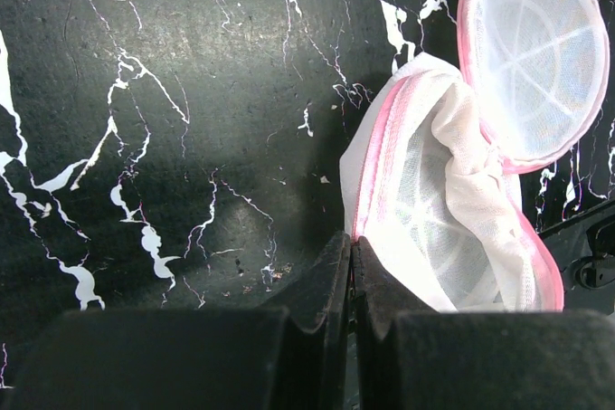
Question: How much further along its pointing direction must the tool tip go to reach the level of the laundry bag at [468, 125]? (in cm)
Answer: 10.1

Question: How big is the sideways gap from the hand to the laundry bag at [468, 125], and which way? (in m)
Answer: right: 0.070

